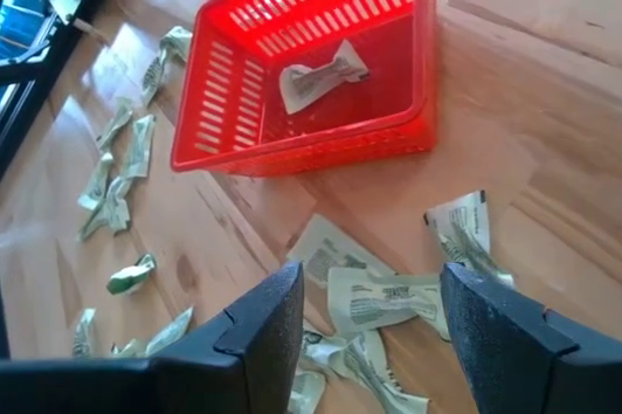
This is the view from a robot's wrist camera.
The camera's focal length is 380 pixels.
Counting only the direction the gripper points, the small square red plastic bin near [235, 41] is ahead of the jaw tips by 18 cm.
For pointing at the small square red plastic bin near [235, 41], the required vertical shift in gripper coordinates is up.
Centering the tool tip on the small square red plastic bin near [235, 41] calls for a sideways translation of 8 cm to the left.
